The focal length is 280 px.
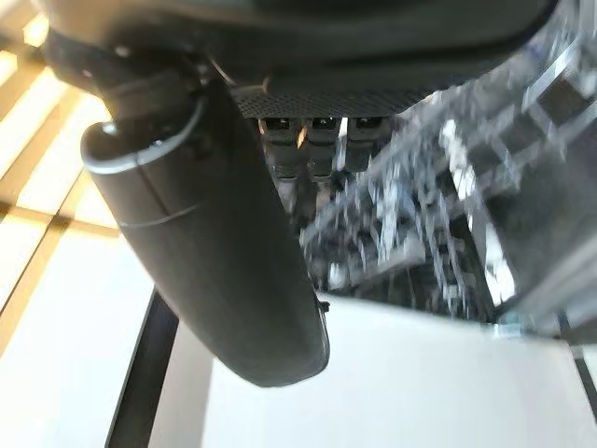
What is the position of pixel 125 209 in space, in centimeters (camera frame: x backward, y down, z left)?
(-5.5, -0.5, 3.4)

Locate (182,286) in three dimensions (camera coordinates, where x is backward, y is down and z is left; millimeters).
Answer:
(-66, 12, 27)

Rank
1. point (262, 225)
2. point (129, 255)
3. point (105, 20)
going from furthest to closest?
point (129, 255) → point (262, 225) → point (105, 20)

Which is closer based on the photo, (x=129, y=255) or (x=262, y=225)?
(x=262, y=225)

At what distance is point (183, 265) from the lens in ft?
0.203

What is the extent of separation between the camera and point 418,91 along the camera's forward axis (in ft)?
0.213

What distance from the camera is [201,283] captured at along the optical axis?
0.212 feet

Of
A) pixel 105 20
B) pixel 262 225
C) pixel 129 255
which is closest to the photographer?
pixel 105 20

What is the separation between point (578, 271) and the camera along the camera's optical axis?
31.1 cm

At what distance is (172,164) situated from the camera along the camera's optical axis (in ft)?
0.160

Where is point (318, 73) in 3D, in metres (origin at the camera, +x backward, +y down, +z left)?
(-0.056, -0.032, -0.004)

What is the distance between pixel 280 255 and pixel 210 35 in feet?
0.152

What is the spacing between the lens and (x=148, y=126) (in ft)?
0.158

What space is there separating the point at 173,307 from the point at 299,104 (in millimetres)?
62

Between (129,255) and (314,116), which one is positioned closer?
(314,116)

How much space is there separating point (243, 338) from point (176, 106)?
0.058 meters

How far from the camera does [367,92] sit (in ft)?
0.216

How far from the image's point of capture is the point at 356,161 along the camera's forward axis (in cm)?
16.5

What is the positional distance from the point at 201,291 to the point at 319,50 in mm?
55

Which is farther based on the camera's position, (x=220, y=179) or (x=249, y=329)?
(x=249, y=329)

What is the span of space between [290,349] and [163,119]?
0.069 meters

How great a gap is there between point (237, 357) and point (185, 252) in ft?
0.133

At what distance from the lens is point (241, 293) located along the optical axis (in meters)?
0.068
